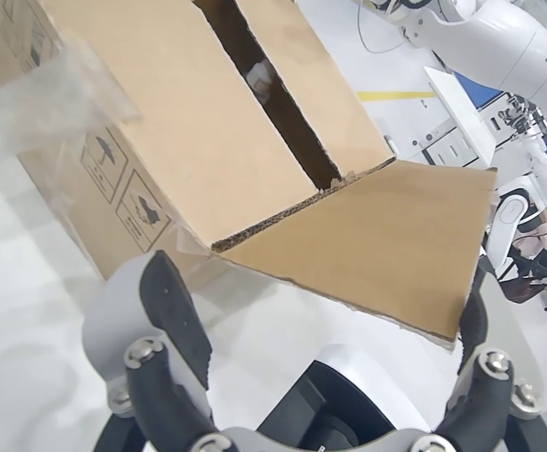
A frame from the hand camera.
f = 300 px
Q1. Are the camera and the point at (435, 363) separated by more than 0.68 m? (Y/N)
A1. Y

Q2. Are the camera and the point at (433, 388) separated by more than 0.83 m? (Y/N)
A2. Y

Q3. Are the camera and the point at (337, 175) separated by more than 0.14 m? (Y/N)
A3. Y

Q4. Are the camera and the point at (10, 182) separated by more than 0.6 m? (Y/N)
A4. N

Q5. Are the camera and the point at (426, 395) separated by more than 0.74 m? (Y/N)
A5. Y

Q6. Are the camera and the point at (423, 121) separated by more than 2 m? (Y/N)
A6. Y

